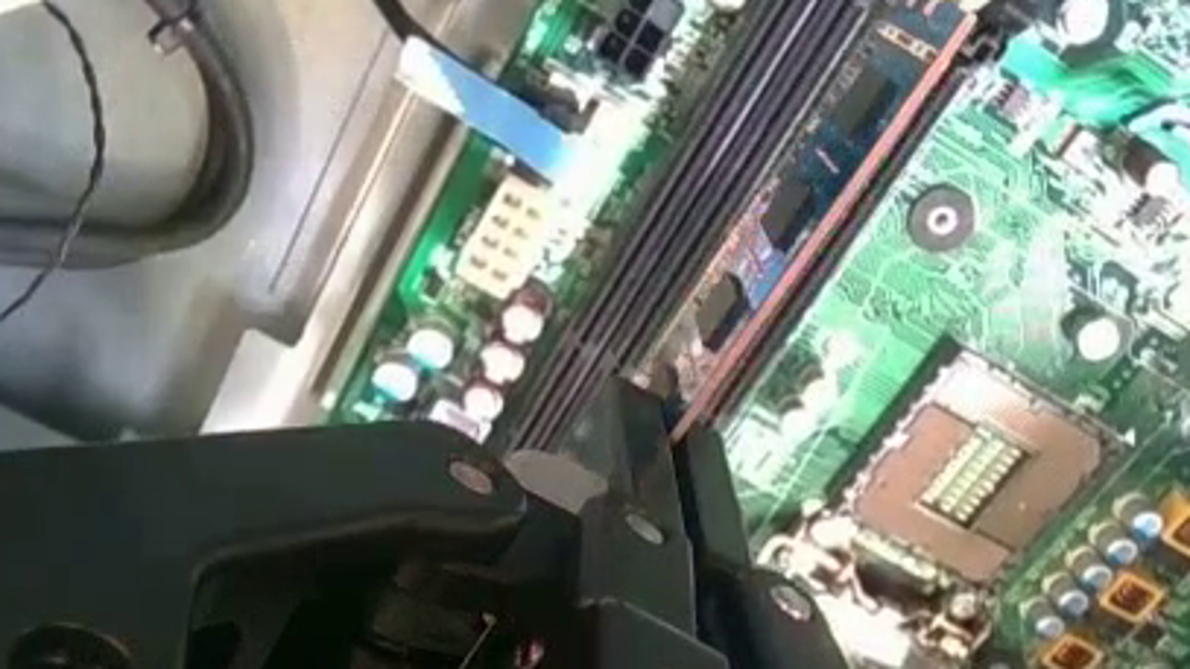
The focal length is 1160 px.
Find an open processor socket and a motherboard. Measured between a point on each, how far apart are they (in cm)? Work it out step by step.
Open processor socket: pixel (960, 468), depth ~ 23.3 cm
Motherboard: pixel (1135, 375), depth ~ 22.3 cm
Offset in the image plane ~ 3.6 cm
Depth offset = 23.3 - 22.3 = 1.0 cm
Total distance = sqrt(offset in the image plane**2 + depth offset**2) = sqrt(3.6**2 + 1.0**2) = 3.7 cm
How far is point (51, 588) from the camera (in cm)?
7.2
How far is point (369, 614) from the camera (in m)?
0.106
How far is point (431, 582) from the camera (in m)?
0.107
